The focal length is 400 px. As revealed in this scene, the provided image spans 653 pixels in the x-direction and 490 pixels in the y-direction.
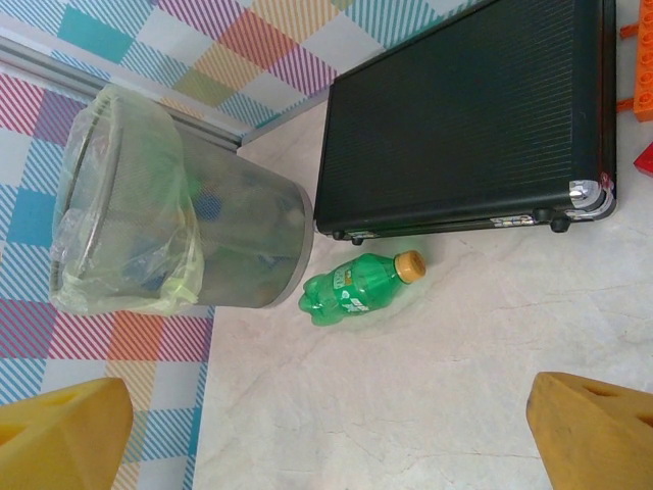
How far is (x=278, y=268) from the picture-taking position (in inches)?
21.72

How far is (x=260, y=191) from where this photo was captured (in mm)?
538

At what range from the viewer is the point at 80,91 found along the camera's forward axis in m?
0.69

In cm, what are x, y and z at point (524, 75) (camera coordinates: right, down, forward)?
(16.2, -13.6, 31.7)

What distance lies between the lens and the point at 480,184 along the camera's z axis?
1.075 feet

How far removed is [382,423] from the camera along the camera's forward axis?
430 mm

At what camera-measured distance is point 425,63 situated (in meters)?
0.40

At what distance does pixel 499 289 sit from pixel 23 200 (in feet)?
2.29

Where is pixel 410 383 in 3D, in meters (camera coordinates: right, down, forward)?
(0.092, 0.142, 0.413)

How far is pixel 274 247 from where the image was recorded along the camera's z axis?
1.762ft

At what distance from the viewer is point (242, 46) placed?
0.59 metres

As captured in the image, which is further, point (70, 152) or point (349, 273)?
point (70, 152)

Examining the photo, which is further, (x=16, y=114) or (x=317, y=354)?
(x=16, y=114)

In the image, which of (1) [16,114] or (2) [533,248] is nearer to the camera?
(2) [533,248]

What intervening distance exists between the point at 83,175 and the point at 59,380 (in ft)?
1.10

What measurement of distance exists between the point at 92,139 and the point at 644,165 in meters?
0.62

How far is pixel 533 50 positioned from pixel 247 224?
348 millimetres

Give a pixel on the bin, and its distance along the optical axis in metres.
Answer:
(235, 235), 0.494 metres
